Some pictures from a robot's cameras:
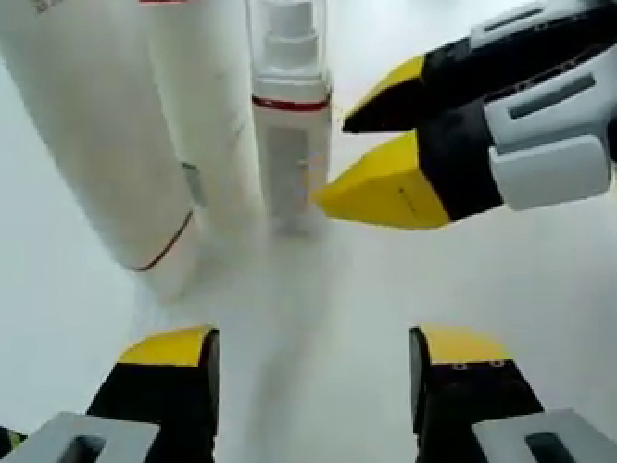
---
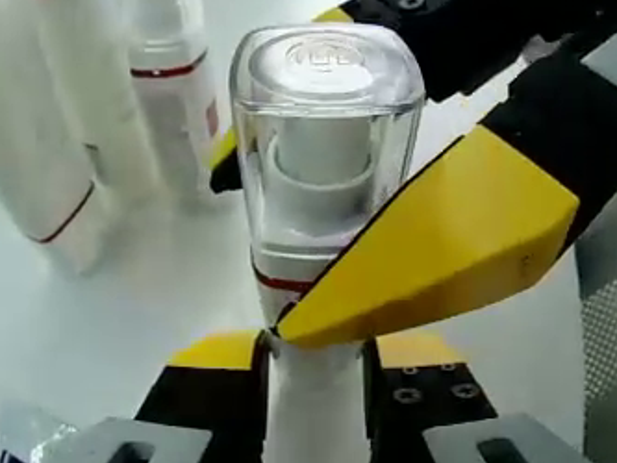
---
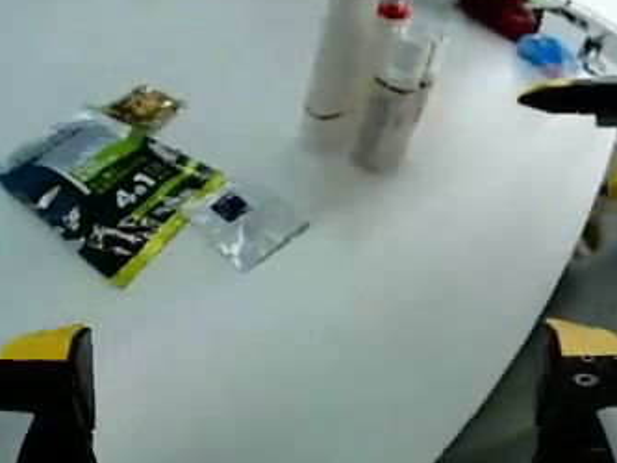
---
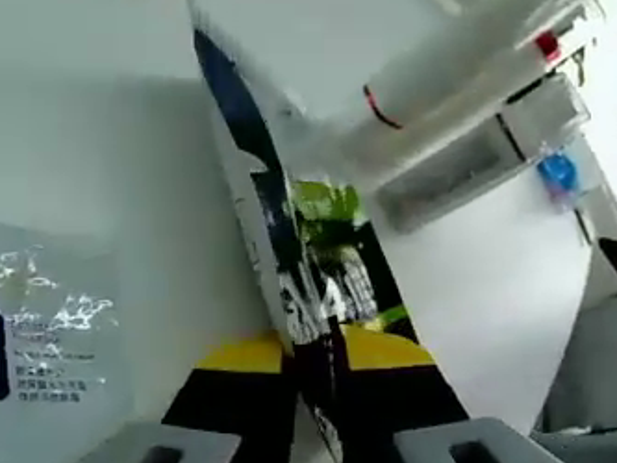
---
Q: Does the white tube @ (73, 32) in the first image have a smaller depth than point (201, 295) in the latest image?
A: Yes.
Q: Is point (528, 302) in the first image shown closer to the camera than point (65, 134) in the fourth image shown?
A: No.
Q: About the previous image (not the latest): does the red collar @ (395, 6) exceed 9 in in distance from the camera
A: Yes.
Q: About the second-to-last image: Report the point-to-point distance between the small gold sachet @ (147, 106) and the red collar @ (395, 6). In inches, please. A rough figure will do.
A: 9
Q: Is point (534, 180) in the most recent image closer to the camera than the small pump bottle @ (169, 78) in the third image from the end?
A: No.
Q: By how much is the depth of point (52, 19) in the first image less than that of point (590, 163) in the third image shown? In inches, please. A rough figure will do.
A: 15
